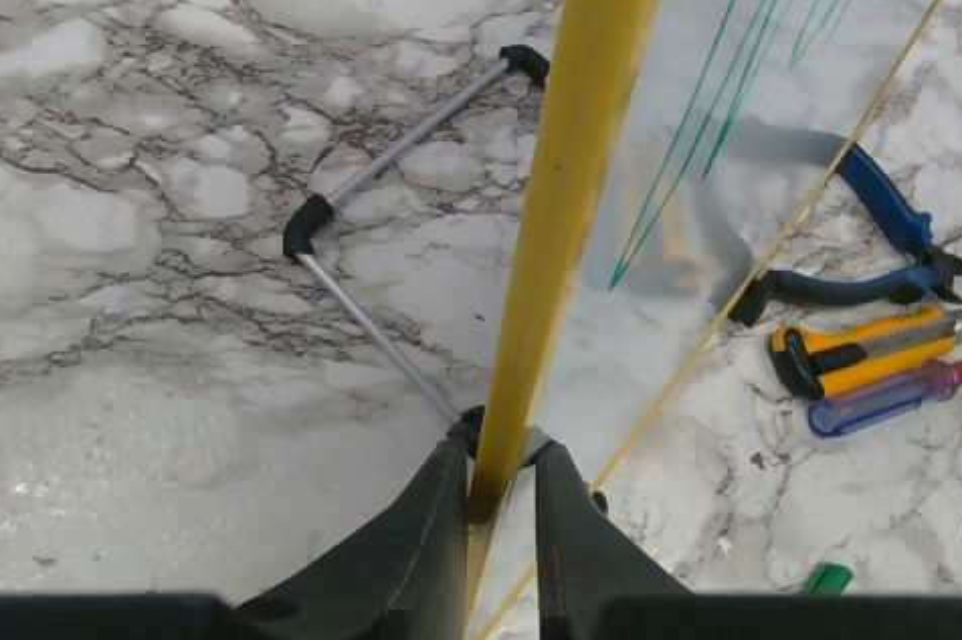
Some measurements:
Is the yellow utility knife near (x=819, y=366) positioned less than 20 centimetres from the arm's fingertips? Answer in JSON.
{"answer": false}
